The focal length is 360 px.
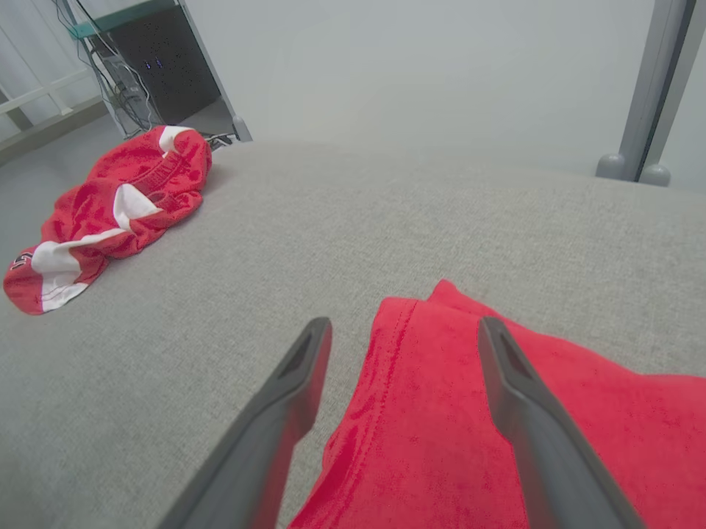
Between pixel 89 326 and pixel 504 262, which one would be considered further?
pixel 89 326

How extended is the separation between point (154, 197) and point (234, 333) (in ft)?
0.76

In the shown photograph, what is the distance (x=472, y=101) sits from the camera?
25.59 inches

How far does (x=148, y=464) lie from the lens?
207 millimetres

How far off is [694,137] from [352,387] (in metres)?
0.59

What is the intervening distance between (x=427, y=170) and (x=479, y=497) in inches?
12.56

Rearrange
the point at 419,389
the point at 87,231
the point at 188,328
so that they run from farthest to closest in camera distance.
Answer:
the point at 87,231 → the point at 188,328 → the point at 419,389

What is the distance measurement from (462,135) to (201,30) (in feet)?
2.35

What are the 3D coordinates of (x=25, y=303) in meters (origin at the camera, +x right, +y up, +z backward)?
(-0.296, -0.036, -0.353)

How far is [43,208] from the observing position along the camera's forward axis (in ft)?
6.56

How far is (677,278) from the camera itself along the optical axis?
20.0 centimetres

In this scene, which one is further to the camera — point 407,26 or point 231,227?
point 407,26

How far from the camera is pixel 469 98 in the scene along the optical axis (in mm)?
650

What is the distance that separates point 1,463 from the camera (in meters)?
0.24

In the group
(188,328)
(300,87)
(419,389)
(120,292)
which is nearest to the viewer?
(419,389)

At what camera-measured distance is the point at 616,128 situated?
1.732 feet

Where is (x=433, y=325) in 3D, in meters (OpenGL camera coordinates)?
(0.038, -0.030, -0.172)

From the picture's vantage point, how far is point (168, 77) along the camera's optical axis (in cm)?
197.2

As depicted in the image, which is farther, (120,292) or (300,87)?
(300,87)

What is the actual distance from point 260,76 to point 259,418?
1.03 meters

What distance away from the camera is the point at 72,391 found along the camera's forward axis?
0.27 m

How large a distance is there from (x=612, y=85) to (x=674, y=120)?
9.8 cm

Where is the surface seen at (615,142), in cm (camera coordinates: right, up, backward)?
(41.3, 19.5, -54.1)
